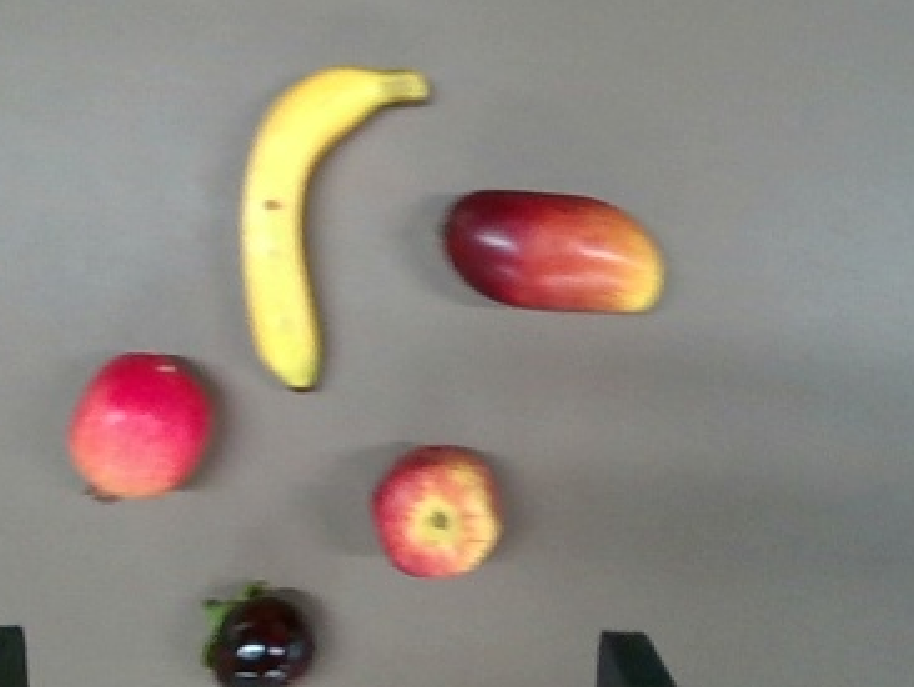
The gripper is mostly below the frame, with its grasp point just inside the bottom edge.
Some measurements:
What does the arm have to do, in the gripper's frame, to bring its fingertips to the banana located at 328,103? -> Left 1.5 cm, then up 14.7 cm, then forward 39.3 cm
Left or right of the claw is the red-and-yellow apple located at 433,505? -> Right
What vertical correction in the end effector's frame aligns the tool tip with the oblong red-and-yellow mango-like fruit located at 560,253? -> Up 6.4 cm
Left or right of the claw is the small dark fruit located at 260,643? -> Left
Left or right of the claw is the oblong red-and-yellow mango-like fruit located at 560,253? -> Right
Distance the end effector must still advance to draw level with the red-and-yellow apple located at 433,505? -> 34.8 cm
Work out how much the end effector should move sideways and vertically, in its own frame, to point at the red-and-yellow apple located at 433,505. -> Right 4.2 cm, then down 7.0 cm
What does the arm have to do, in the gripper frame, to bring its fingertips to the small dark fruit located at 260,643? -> Left 5.3 cm, then down 15.3 cm, then forward 36.4 cm
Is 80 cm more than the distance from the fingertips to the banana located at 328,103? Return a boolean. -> True
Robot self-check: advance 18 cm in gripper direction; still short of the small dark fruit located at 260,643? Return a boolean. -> True
